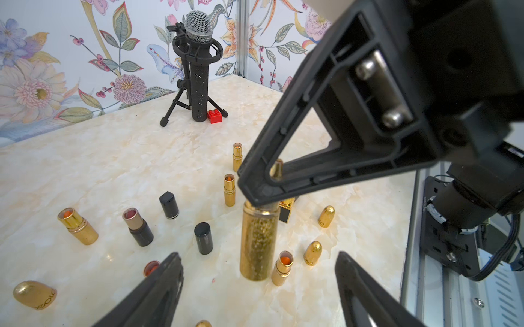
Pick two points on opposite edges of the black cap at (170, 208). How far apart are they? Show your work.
Physical size ≈ 4.2 cm
Opposite edges: (164, 193), (174, 217)
Size in pixels = sqrt((174 - 164)^2 + (217 - 193)^2) = 26 px
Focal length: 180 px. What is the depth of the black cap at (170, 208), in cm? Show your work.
Depth = focal length * physical size / size in pixels = 180 * 4.2 / 26 = 29.1 cm
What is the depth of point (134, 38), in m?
0.504
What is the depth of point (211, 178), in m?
0.362
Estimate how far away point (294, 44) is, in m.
0.670
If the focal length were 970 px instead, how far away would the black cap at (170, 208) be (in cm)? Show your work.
Depth = focal length * physical size / size in pixels = 970 * 4.2 / 26 = 156.7 cm
